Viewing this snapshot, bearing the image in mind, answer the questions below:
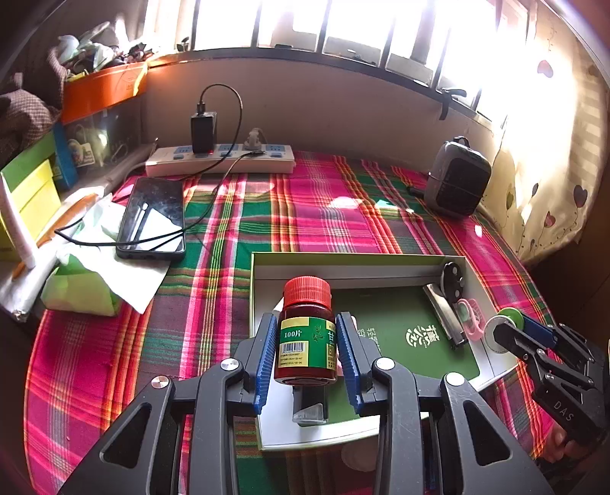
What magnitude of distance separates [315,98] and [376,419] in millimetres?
534

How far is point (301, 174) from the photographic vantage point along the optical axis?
376mm

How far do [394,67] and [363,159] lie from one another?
0.249 meters

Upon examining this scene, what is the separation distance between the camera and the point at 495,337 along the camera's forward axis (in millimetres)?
137

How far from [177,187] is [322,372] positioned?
30.1 centimetres

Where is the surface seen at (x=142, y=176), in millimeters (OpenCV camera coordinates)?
(-281, -144, 319)

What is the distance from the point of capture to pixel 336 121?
44.8cm

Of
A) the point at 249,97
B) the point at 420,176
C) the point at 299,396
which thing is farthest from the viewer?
the point at 420,176

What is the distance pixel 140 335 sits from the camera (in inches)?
6.00

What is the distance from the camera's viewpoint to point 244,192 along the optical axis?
1.016 feet

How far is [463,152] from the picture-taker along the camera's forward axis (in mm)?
292

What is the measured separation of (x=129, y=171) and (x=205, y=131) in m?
0.180

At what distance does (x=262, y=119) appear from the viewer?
43.6 centimetres

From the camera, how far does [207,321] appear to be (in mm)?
176

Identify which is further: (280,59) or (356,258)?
(280,59)

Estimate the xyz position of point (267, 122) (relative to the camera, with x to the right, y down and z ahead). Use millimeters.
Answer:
(-79, -296, 443)

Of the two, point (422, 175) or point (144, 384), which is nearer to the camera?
point (144, 384)

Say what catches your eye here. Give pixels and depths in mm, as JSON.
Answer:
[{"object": "brown pill bottle", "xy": [307, 335], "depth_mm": 104}, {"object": "phone", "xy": [153, 219], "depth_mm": 218}, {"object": "white round lid", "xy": [358, 455], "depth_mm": 107}, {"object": "green box", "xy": [355, 261], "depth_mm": 210}]
